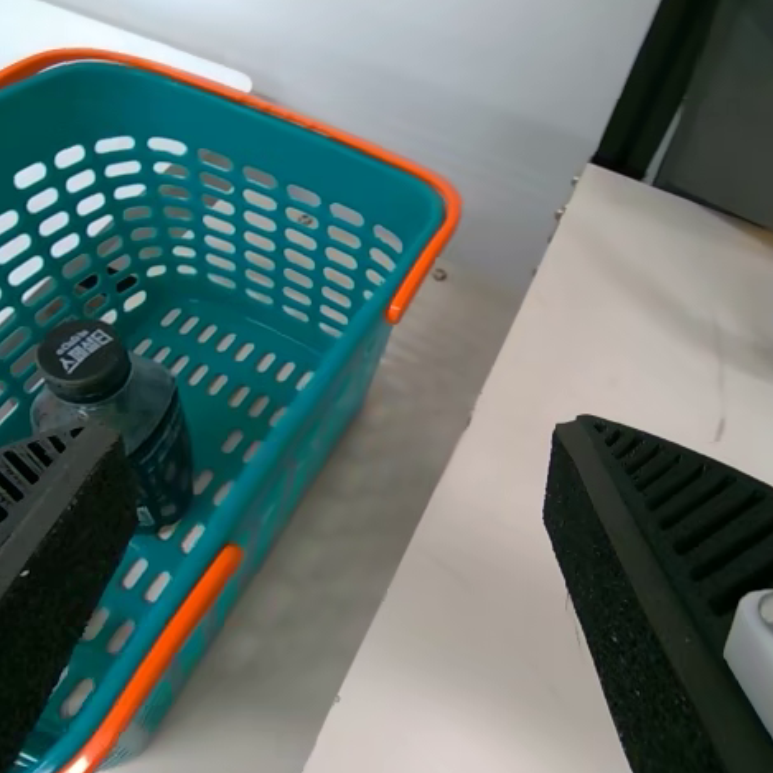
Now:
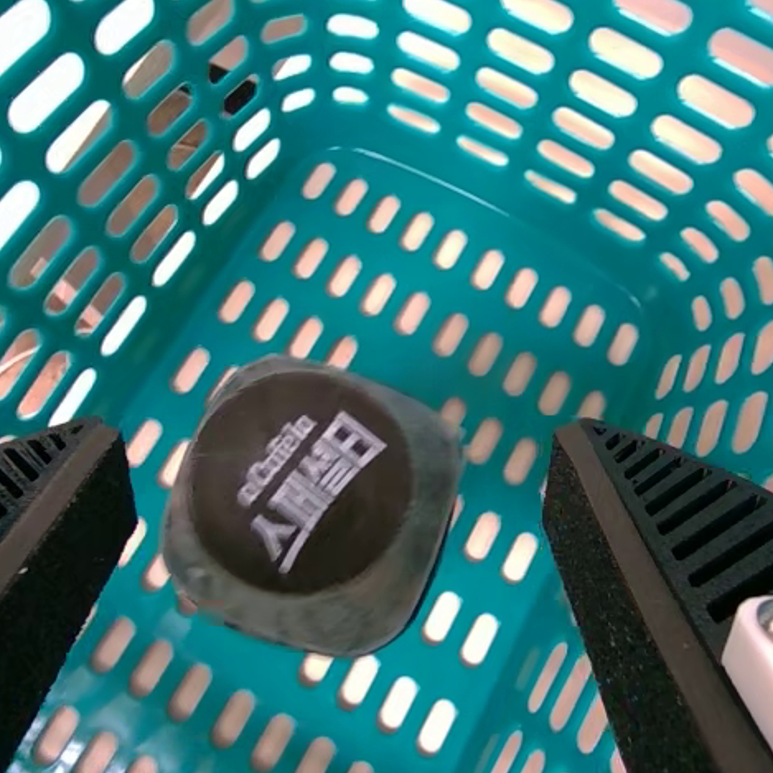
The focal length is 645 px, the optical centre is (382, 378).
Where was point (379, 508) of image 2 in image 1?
[110, 356]
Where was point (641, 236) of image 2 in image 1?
[340, 334]
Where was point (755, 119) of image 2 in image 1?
[357, 264]
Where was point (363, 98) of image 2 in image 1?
[193, 271]
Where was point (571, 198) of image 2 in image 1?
[306, 319]
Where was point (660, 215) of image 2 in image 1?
[345, 321]
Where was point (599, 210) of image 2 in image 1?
[320, 323]
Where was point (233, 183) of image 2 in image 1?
[114, 312]
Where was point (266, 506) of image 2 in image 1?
[68, 354]
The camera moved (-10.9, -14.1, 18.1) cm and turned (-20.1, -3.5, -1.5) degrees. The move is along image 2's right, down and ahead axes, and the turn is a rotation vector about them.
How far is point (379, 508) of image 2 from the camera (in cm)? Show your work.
In image 1: (110, 356)
Lens distortion: small
Without the rotation = (110, 356) rotated by (20.1, 3.5, 1.5) degrees = (140, 113)
Shift in y = 113 - 508 = -395 px
Pixels from centre = 113 - 378 = -265 px
Depth = (focal length · move down - pixels from centre · move ahead) / shift = (645 · (-14.1) - (-265) · 18.1) / (-395) = (-9094.5 - (-4796.5)) / (-395) = -4298 / (-395) = 10.9 cm
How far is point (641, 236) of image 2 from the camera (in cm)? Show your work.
In image 1: (340, 334)
Lens distortion: small
Without the rotation = (340, 334) rotated by (20.1, 3.5, 1.5) degrees = (382, 90)
Shift in x = 382 - 641 = -259 px
Pixels from centre = 382 - 382 = 0 px
Depth = (focal length · move right - pixels from centre · move ahead) / shift = (645 · (-10.9) - 0 · 18.1) / (-259) = (-7030.5 - 0) / (-259) = -7030.5 / (-259) = 27.1 cm
